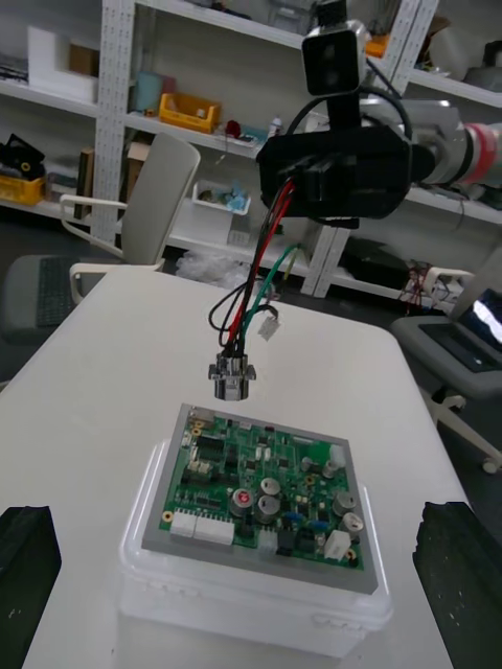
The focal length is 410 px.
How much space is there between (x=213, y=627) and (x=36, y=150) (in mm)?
3072

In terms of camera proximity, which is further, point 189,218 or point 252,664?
point 189,218

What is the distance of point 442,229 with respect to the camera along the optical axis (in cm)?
309.0

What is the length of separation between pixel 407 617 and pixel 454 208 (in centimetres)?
274.1

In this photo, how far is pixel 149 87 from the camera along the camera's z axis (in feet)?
8.310

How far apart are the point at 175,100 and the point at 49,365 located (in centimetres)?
248.6

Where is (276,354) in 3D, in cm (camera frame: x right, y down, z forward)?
(6.1, 4.6, 86.5)

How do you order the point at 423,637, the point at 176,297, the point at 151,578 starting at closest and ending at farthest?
the point at 151,578, the point at 423,637, the point at 176,297

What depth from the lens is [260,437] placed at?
1.439ft

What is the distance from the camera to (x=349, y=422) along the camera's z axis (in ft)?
2.410

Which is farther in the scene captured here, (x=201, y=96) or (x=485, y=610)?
(x=201, y=96)

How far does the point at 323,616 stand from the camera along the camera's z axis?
34.9cm

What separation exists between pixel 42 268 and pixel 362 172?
1.379m

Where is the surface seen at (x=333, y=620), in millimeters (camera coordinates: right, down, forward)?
(74, 249, 351)

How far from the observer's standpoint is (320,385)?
31.95 inches

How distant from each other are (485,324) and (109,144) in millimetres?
2297

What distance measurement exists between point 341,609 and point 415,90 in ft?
10.195

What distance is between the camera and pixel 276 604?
1.141 ft

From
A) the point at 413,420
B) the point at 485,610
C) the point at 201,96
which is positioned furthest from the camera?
the point at 201,96

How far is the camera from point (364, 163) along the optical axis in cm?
30.3

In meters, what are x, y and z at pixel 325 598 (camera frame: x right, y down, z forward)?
(0.066, 0.226, 0.345)

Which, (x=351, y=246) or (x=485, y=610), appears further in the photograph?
(x=351, y=246)

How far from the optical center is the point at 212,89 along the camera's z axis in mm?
2783
